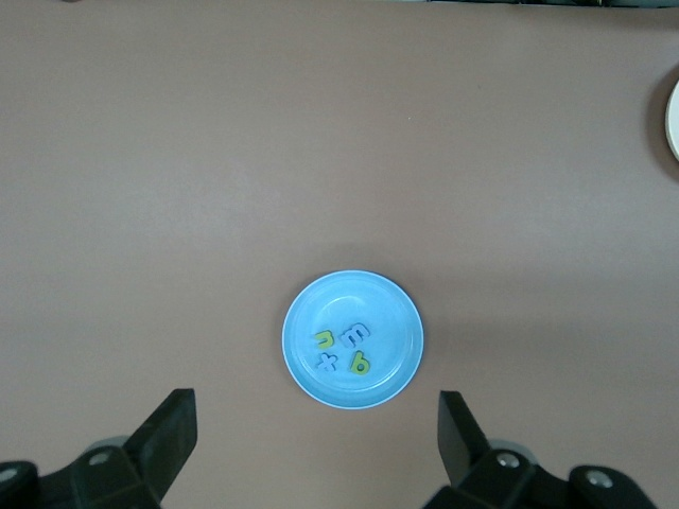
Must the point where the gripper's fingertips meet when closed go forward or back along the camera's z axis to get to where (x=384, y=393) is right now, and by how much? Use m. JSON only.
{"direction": "forward", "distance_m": 0.424}

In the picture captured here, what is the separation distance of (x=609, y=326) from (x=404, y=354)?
0.31 metres

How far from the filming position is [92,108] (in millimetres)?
590

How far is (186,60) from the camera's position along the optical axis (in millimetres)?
588

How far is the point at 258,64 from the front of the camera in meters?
0.59

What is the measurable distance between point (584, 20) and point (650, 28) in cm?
9.6

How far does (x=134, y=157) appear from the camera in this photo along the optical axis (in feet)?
1.95

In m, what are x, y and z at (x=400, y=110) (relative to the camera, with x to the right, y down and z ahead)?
(0.083, -0.214, 0.593)

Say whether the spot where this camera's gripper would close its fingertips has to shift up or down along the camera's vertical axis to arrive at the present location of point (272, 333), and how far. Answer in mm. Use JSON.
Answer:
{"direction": "down", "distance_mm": 47}

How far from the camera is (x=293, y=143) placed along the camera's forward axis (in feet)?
1.95

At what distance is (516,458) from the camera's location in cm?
10.4

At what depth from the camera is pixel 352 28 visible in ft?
1.93

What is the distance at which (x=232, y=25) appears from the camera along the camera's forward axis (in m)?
0.59

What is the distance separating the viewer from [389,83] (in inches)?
23.28

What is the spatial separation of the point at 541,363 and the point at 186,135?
0.62 meters

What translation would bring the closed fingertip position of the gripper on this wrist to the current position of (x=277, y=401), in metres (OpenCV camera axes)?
(-0.087, 0.149, 0.445)

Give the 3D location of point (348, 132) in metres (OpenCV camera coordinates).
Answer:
(0.008, -0.184, 0.594)

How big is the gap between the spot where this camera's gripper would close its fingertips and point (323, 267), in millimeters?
440

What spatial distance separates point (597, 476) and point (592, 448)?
65.1 cm

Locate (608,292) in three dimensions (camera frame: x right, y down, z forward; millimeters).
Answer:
(394, 49, 605)

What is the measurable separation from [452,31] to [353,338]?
46.7cm

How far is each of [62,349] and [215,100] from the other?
17.01 inches
